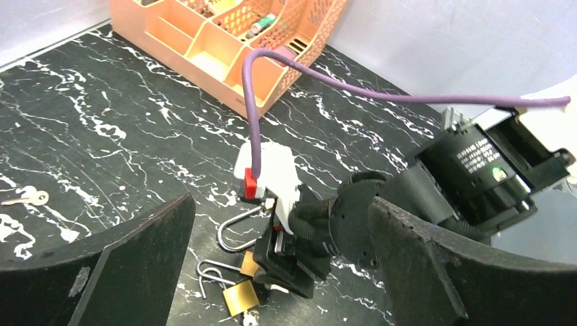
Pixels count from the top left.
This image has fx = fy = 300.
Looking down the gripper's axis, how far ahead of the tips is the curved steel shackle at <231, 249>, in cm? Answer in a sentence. In the pointing direction, the distance still to close between the jaws and the curved steel shackle at <231, 249> is 8.2 cm.
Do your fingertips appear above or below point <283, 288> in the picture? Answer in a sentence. In the picture, the fingertips are above point <283, 288>.
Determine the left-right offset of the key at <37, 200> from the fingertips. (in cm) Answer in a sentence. The lateral move that lines the hand up with the key at <37, 200> is 29.5 cm to the left.
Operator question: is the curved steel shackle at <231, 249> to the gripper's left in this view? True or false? True
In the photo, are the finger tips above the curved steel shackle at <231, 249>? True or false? True.
